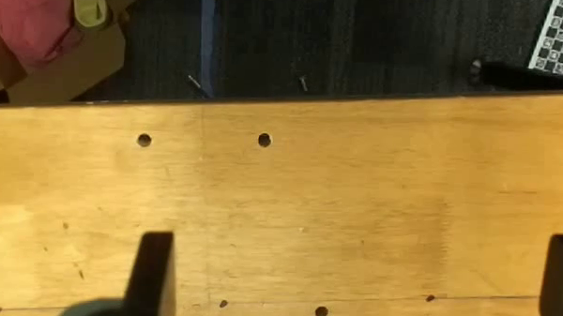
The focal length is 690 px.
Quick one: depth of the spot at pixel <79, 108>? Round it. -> about 45 cm
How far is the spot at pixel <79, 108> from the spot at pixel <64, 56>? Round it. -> about 76 cm
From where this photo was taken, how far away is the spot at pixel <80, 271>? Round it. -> about 47 cm
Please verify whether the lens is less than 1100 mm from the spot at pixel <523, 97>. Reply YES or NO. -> YES
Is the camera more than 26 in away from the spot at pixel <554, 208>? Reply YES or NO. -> NO
